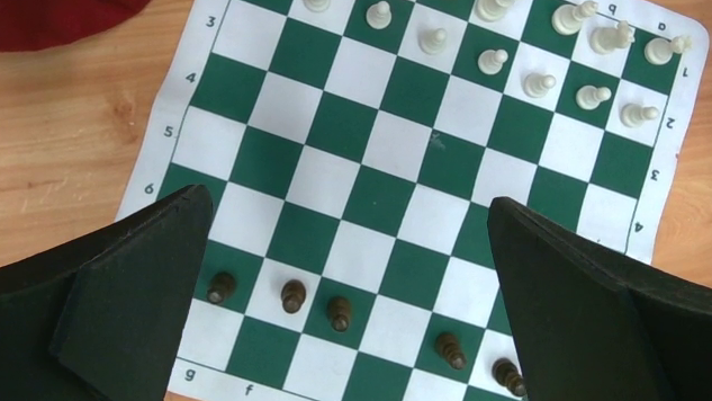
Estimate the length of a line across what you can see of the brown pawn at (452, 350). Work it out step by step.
Actual span ≈ 2.5 cm
Edges: (438, 336), (466, 364)
Span in pixels = sqrt((466 - 438)^2 + (364 - 336)^2) = 40 px
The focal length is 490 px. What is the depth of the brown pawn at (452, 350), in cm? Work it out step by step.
Depth = focal length * actual span / span in pixels = 490 * 2.5 / 40 = 30.6 cm
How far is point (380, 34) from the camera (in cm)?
31.2
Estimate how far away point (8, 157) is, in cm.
29.1
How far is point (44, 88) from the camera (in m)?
0.294
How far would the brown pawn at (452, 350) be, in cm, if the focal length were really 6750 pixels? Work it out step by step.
Depth = focal length * actual span / span in pixels = 6750 * 2.5 / 40 = 421.9 cm
